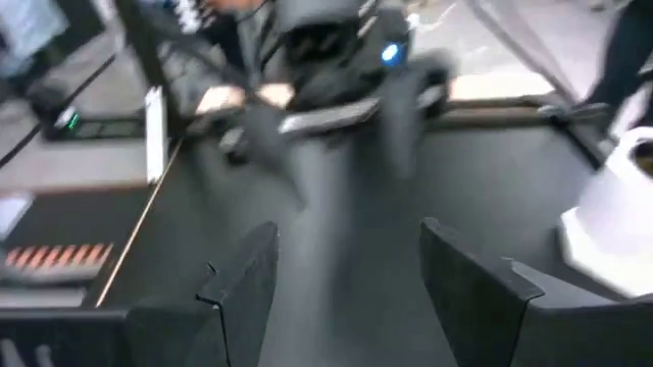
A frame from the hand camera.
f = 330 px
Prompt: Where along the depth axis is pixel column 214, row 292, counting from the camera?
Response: ~2.4 inches

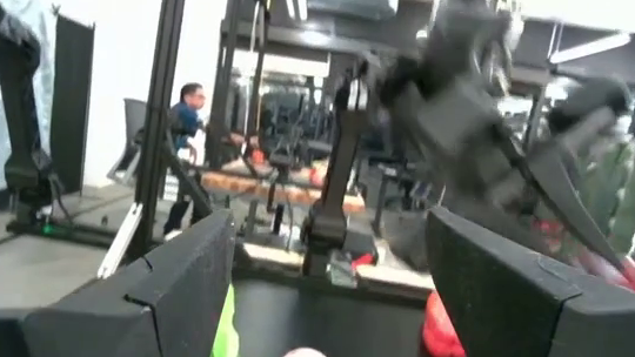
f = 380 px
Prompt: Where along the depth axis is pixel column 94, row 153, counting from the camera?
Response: ~148.6 inches

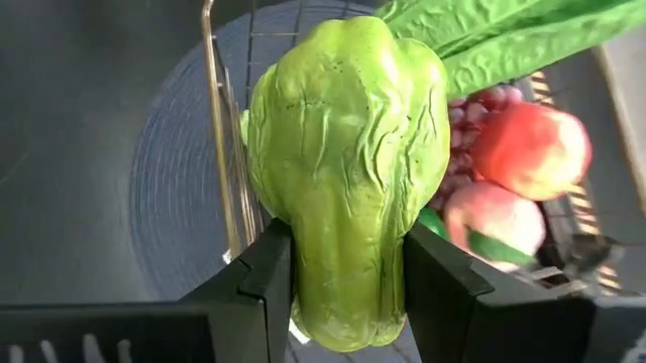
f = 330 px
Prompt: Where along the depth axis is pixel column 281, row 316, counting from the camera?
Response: ~2.9 inches

